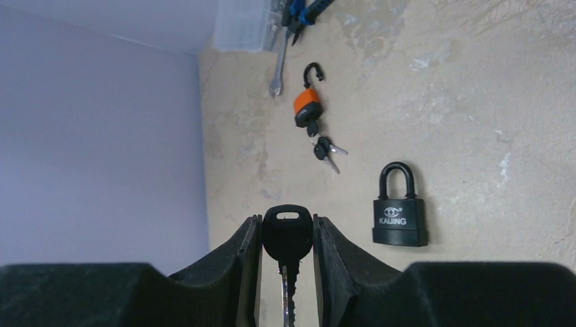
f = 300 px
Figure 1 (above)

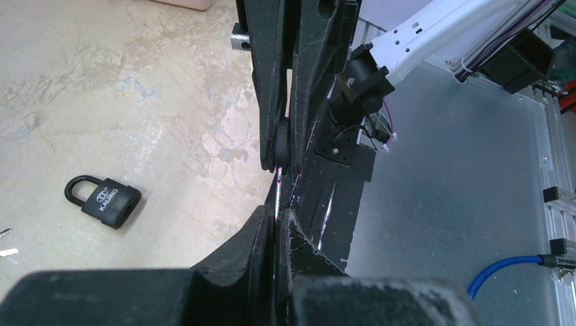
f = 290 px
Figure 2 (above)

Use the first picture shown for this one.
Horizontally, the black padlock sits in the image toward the right.
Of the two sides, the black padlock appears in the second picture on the left.
